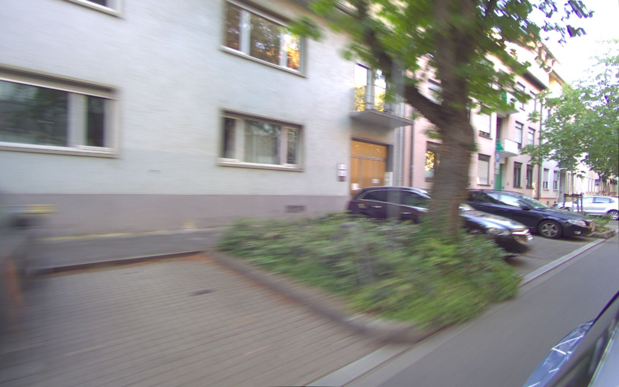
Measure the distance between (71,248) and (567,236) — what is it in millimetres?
14375

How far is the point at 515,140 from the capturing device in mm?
22178

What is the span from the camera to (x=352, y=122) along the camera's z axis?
1243cm

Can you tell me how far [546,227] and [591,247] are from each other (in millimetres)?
2077

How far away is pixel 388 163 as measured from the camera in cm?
1445

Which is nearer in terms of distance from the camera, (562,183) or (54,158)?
(54,158)

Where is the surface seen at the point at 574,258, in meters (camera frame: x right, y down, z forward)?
(6.27, 1.55, 7.45)

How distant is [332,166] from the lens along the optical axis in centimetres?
1180

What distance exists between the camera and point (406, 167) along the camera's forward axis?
48.0 feet

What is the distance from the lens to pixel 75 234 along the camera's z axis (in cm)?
680

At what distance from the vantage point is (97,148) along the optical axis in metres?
7.24

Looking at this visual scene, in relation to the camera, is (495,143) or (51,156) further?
(495,143)

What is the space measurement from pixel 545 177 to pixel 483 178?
44.8ft

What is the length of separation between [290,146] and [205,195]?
21.6 ft

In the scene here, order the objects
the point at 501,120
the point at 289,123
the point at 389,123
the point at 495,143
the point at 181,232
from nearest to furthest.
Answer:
1. the point at 181,232
2. the point at 289,123
3. the point at 389,123
4. the point at 495,143
5. the point at 501,120

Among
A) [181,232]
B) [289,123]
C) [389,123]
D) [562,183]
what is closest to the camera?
[181,232]

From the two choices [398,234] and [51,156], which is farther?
[51,156]

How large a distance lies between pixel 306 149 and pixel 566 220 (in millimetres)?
8927

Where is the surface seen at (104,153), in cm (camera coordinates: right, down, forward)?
(-446, -78, 712)

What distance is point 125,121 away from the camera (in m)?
7.40

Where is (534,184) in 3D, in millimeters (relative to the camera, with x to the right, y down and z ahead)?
(19740, -422, 27636)

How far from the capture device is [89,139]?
11169 mm

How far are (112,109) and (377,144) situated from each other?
37.7ft
